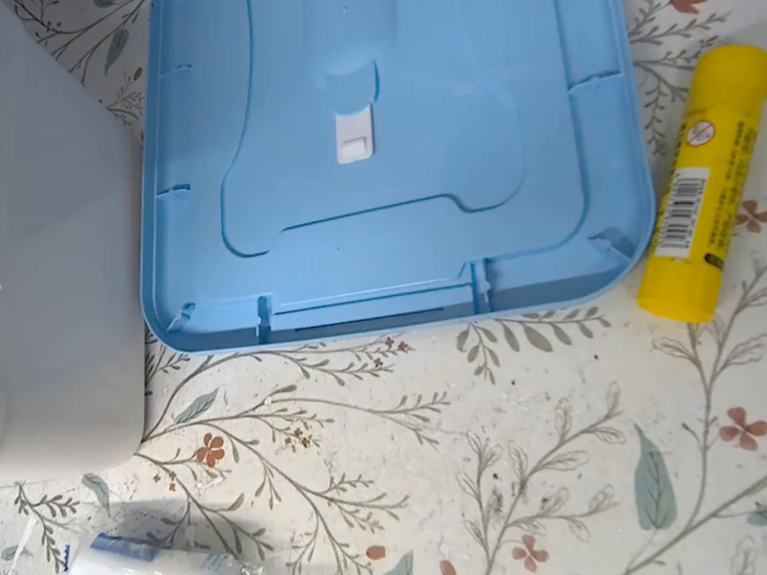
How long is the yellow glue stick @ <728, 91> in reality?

About 3.9 in

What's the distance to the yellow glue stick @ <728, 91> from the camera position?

About 8.8 in

